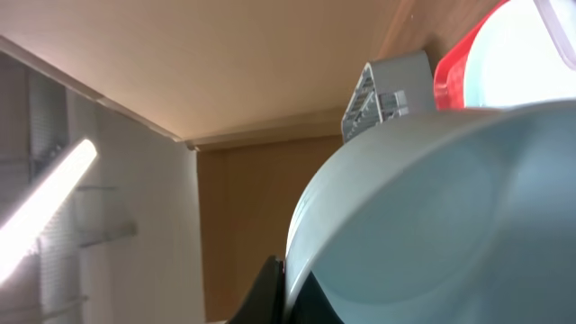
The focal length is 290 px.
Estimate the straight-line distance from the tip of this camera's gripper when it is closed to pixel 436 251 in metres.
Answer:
0.079

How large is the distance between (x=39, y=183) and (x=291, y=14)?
6.410ft

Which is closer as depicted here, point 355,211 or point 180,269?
point 355,211

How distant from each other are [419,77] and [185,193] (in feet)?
8.508

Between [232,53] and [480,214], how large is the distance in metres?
0.660

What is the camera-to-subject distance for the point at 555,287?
12.0 cm

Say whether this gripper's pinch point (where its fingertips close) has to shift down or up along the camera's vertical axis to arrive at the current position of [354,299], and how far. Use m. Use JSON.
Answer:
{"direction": "down", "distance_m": 0.029}

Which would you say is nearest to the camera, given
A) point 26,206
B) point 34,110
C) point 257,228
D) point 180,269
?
point 257,228

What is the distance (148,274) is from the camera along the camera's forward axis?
267.0 cm

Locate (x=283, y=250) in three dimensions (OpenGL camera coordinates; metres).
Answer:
(-0.009, -0.356, -1.162)

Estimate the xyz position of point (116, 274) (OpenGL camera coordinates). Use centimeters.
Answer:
(-155.2, -104.6, -266.3)

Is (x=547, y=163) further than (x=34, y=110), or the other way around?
(x=34, y=110)

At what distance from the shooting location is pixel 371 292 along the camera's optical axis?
0.440 feet

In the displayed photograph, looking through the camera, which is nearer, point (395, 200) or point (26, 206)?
point (395, 200)

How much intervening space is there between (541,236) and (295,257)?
0.112 m

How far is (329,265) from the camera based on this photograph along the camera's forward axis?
0.130 meters

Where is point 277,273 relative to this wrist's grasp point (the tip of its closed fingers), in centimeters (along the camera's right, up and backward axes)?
(-0.2, 0.5, 1.7)

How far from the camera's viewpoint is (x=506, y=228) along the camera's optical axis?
0.127 m

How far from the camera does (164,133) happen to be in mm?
1129

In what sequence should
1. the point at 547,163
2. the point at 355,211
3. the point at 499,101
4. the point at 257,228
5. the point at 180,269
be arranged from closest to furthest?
the point at 355,211 → the point at 547,163 → the point at 499,101 → the point at 257,228 → the point at 180,269

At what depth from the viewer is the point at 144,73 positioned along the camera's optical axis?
2.350 ft

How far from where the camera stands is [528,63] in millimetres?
295

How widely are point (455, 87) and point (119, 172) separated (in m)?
3.040

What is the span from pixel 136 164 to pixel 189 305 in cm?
141.7

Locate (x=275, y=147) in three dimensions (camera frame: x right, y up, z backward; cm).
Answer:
(-4.0, 6.0, -124.8)

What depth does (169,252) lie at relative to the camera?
8.852ft

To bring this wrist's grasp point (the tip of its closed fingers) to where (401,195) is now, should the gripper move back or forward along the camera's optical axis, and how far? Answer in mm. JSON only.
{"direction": "forward", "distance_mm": 31}
